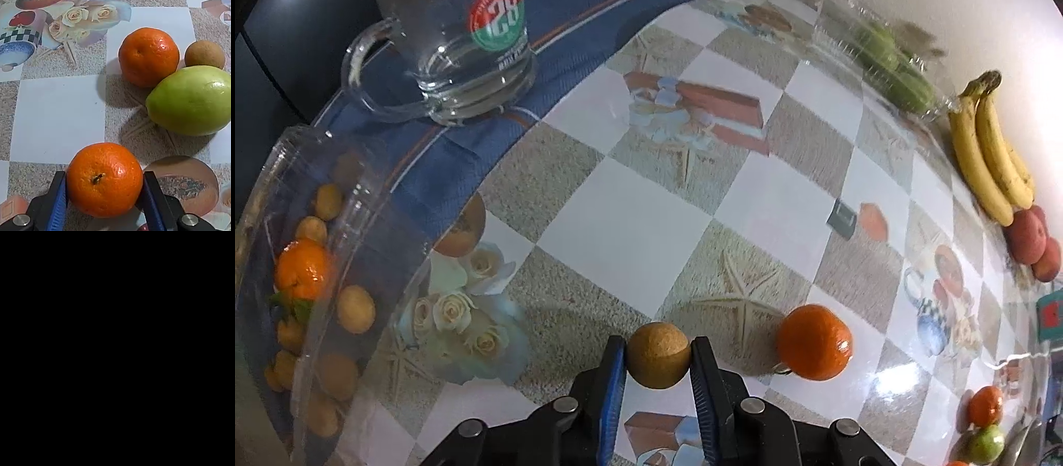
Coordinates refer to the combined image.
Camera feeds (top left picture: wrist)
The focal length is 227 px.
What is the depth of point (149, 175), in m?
0.114
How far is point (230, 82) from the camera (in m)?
0.106
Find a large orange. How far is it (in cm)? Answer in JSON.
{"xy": [104, 179], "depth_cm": 10.2}
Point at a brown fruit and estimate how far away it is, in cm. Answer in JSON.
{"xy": [204, 54], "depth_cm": 12.5}
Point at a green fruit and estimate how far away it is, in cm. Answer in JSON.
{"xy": [194, 100], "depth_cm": 10.6}
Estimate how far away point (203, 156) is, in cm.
13.0
